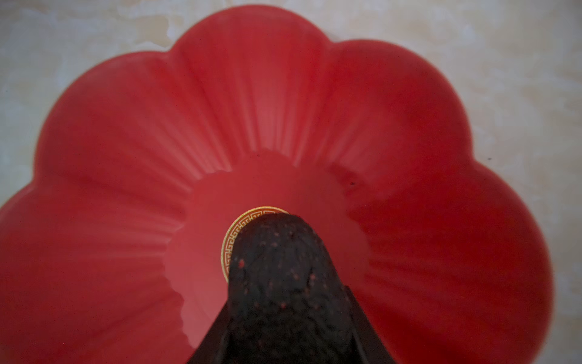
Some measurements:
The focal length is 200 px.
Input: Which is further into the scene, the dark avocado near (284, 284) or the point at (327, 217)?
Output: The point at (327, 217)
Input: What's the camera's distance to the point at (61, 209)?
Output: 10.5 cm
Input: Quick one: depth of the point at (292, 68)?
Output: 11.7 cm
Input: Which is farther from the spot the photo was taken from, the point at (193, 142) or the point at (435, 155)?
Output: The point at (193, 142)
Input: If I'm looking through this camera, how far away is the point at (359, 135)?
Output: 12.5 cm
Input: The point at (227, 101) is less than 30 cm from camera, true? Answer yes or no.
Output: Yes
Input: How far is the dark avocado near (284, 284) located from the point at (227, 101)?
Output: 10.5 cm
